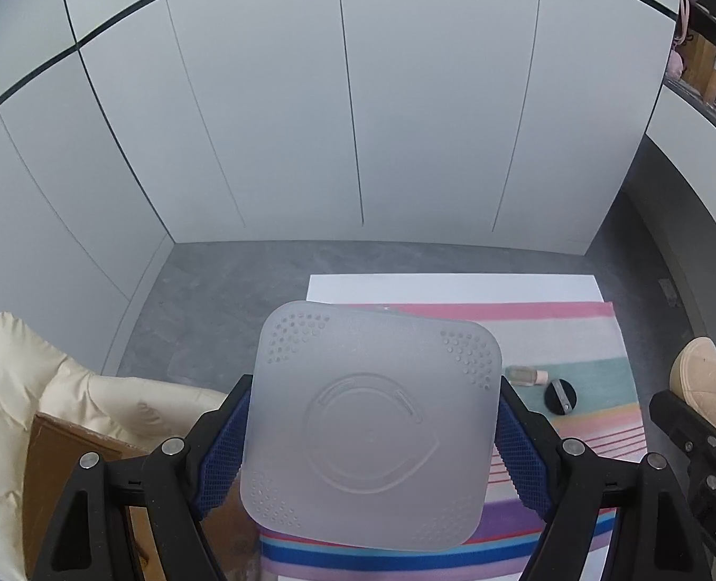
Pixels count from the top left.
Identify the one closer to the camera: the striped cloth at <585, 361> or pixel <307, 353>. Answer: Pixel <307, 353>
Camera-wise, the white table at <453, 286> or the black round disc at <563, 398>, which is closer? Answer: The black round disc
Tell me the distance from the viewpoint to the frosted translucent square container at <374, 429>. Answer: Approx. 9.3 centimetres
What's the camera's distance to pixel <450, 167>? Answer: Approx. 90.4 centimetres
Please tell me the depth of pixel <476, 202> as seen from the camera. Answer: Approx. 99.9 centimetres
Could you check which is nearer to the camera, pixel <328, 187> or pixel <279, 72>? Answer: Pixel <279, 72>
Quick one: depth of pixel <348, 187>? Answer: Approx. 102.5 centimetres
